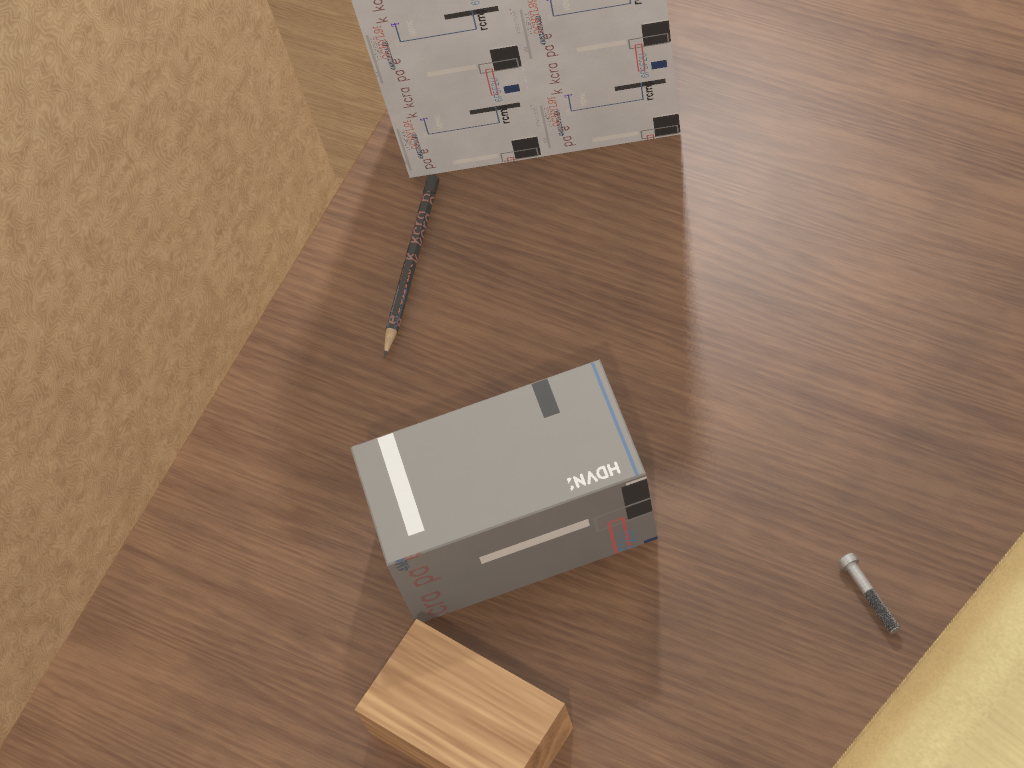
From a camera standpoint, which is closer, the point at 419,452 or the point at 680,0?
the point at 419,452

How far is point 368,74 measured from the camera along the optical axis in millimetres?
2229

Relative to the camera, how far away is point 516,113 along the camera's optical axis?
1017 millimetres

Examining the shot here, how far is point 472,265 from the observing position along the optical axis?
102.5cm

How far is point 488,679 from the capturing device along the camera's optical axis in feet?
2.85

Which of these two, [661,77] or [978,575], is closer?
[978,575]

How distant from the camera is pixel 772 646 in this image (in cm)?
89.4

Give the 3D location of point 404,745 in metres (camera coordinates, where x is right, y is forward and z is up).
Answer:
(-0.051, 0.873, -0.171)

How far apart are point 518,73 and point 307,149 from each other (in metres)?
0.68

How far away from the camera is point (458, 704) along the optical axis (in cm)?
86.5

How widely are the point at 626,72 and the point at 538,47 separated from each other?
0.05 m

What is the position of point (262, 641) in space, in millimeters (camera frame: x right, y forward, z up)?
(-126, 934, -130)

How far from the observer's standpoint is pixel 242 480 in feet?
3.22

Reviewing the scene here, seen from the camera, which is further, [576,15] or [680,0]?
[680,0]

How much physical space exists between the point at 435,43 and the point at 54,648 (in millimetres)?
767

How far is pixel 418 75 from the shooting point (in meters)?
0.98

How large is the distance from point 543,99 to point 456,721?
34.8 cm
